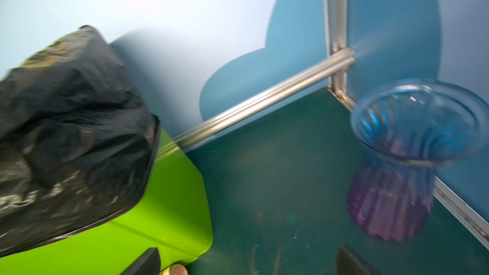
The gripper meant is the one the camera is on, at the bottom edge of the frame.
Q1. Does the bin at <149, 227> lie closer than 20 inches to the tips of the claw?
A1. yes

